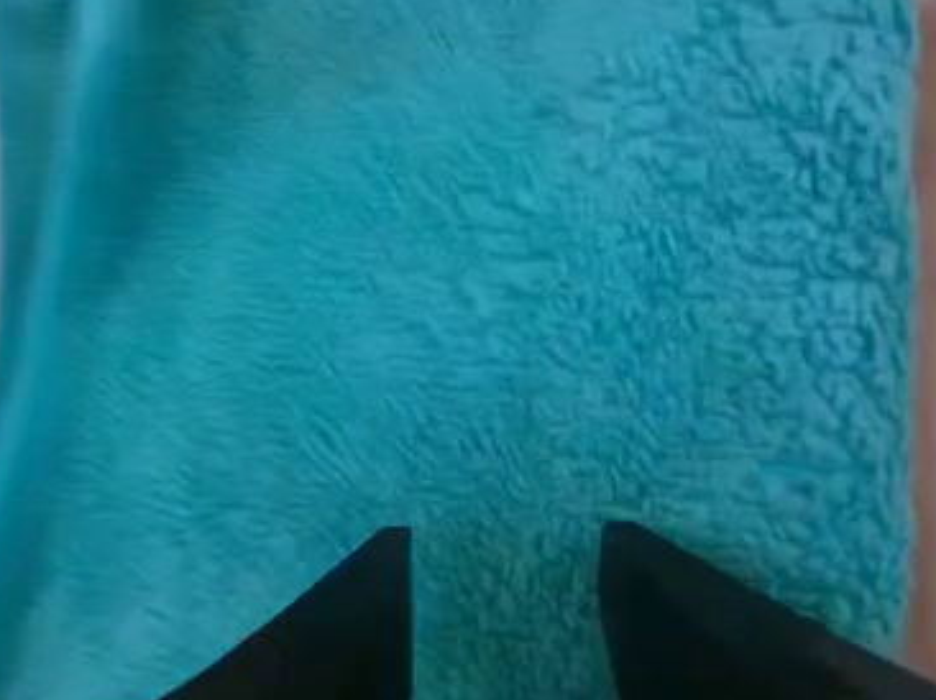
The alignment correction needed for the blue towel near [453, 205] in the end effector's frame is 5 mm to the left and 42 mm up.
For the fingertips to be even with the blue towel near [453, 205], the arm must advance 40 mm.
